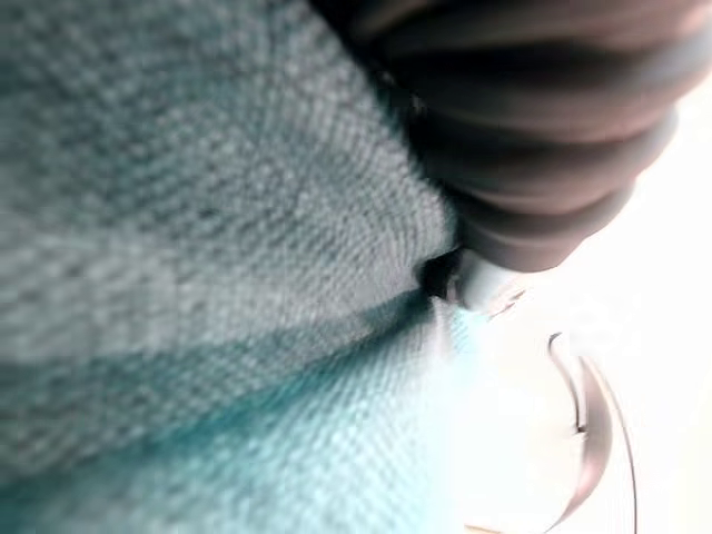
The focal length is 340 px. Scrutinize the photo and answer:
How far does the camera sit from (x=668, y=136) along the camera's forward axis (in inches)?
2.45

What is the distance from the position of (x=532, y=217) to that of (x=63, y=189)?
7.9 centimetres

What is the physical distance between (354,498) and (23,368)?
57 mm

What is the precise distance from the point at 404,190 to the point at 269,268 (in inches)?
1.23

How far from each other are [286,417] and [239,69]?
0.197ft

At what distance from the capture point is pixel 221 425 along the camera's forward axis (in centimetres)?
6.0

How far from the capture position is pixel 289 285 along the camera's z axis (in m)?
0.07

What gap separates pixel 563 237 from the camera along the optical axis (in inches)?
2.90

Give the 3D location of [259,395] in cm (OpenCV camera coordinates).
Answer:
(-2.1, 2.3, 6.6)

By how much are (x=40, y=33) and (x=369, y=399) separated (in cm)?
7.6

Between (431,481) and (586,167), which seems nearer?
(586,167)

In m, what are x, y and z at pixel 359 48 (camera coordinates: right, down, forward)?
(-0.001, -0.037, 0.055)

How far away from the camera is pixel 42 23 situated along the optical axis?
0.04 m

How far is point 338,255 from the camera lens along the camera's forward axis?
2.74 inches

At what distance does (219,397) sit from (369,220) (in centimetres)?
4.4

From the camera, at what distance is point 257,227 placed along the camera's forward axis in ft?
0.19

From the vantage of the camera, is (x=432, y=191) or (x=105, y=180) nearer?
(x=105, y=180)

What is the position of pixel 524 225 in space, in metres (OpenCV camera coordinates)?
(0.034, -0.011, 0.072)

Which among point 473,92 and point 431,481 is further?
point 431,481

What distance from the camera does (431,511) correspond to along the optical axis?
8.1 cm

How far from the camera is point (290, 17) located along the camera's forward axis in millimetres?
51
